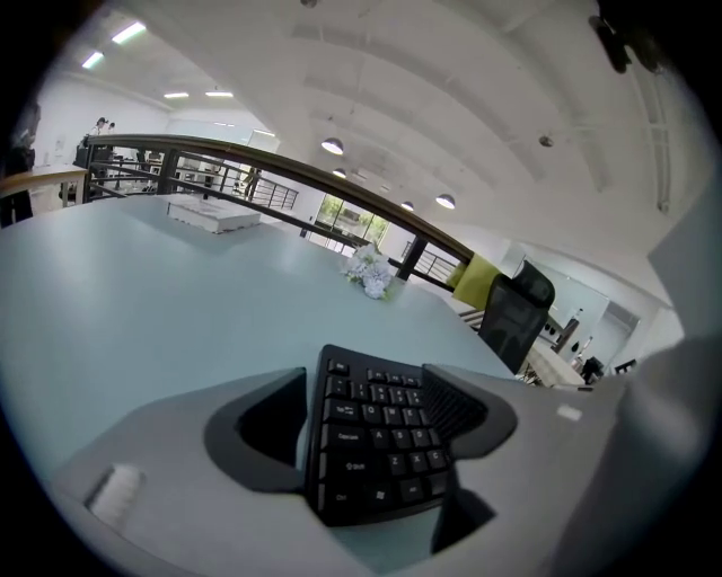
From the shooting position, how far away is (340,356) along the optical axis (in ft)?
0.520

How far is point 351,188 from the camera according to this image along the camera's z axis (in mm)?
640

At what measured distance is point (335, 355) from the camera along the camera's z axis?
158mm

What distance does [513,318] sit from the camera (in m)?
0.784

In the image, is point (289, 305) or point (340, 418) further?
point (289, 305)

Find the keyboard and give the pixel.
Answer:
(378, 452)

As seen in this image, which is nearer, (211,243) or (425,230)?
(211,243)

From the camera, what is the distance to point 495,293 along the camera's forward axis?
0.772 m

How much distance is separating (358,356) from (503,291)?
97.9 centimetres

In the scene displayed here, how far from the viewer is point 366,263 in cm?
39.9

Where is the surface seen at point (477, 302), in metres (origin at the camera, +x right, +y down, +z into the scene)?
(0.679, 0.098, 0.900)

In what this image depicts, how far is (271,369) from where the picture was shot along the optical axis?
0.453ft

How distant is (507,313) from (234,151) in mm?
1576

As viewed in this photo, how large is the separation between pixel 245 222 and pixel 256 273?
28.0cm

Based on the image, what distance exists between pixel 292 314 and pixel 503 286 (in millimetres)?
1018

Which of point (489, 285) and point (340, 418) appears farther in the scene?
point (489, 285)

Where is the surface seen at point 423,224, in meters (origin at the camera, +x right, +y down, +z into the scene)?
(0.275, -0.282, 0.731)

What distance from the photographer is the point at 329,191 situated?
64.5 centimetres
